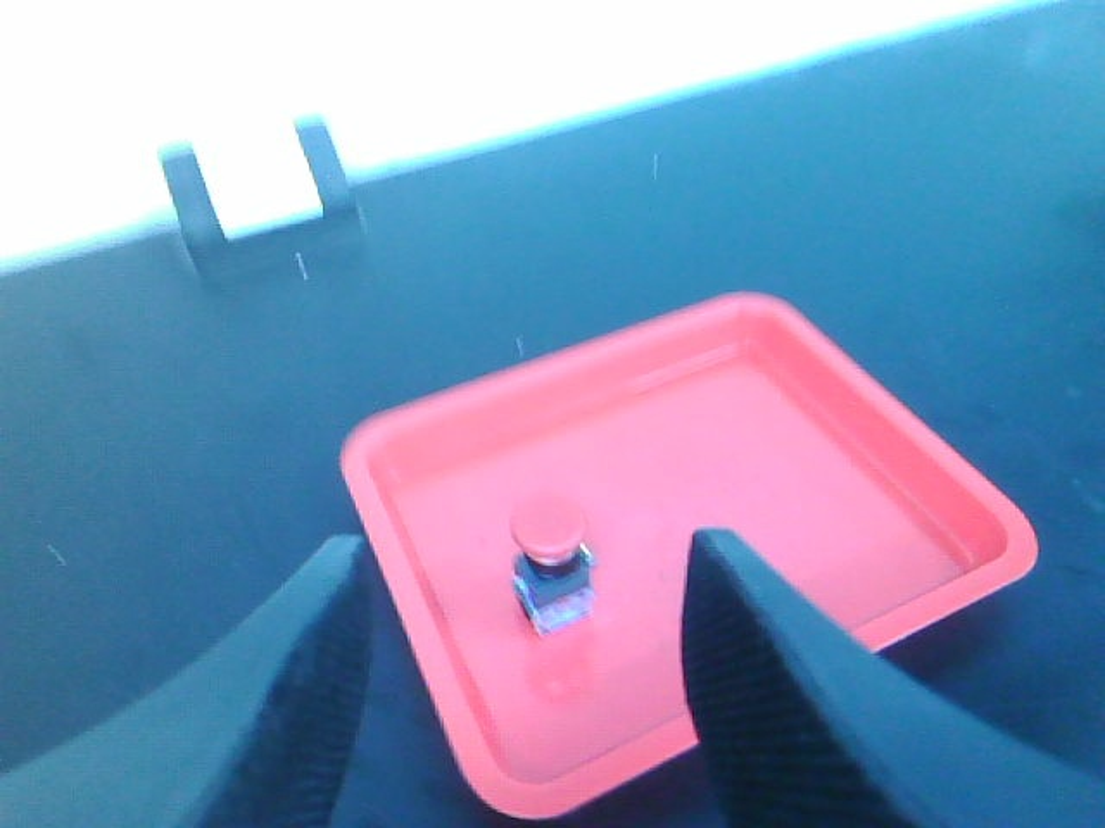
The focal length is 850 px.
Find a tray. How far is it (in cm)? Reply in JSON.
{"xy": [719, 413], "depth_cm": 57.7}
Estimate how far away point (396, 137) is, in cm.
82.9
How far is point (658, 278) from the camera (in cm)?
69.7
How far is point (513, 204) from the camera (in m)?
0.80
